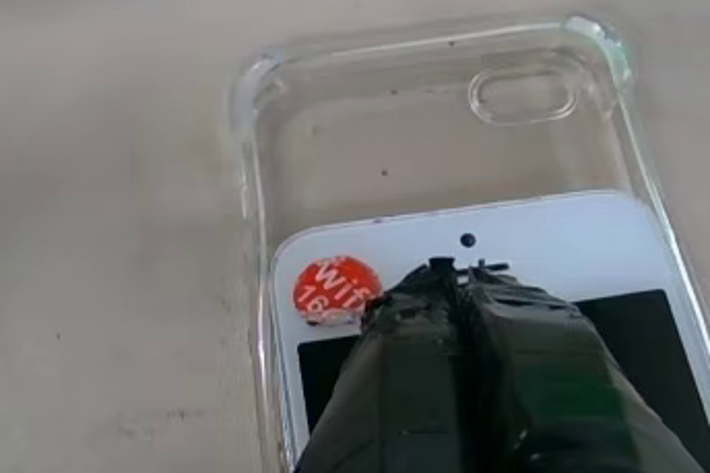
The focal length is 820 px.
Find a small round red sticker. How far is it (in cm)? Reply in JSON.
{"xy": [335, 286], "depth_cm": 10.1}
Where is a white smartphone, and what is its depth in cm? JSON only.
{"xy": [550, 244], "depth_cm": 10.7}
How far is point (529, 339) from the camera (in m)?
0.083
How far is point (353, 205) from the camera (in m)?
0.112
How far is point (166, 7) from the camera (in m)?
0.117
